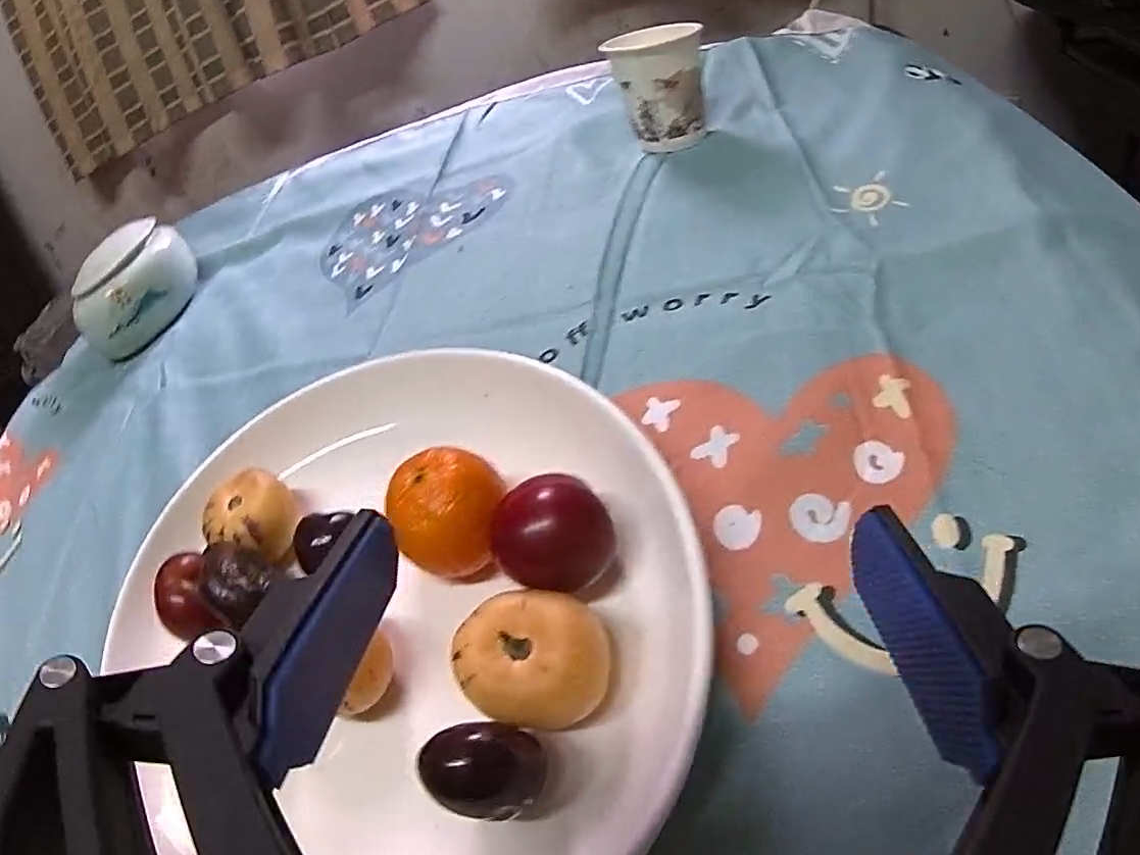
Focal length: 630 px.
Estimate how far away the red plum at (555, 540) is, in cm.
19.5
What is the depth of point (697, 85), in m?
0.415
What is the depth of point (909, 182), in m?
0.317
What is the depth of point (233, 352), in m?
0.386
